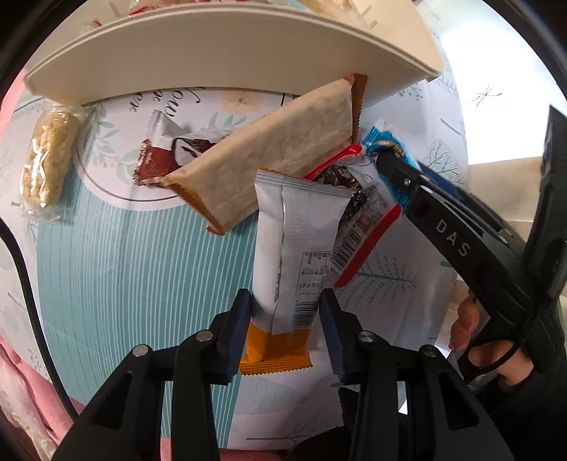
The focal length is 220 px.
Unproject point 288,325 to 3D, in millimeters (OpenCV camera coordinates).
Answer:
(3, 46, 112)

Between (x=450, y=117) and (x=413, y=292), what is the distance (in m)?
0.222

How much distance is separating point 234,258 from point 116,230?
9.4 cm

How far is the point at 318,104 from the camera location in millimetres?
97

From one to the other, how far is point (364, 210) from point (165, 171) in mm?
145

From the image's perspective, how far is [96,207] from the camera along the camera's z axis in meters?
0.122

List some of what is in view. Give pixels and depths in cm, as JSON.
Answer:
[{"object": "white-and-orange bar", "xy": [296, 255], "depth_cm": 9.9}]

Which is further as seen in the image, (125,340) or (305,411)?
(305,411)

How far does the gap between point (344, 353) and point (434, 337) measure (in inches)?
8.57

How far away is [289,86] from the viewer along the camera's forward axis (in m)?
0.127

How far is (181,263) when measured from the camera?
0.457 ft

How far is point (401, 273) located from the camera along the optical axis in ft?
0.575

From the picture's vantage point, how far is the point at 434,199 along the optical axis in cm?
7.9

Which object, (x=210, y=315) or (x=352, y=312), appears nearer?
(x=210, y=315)

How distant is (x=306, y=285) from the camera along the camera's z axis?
0.106 meters

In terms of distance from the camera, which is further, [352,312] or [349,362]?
[352,312]

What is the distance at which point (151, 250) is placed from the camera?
13.4 cm

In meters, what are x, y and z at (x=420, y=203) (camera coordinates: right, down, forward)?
(0.065, -0.017, 0.087)
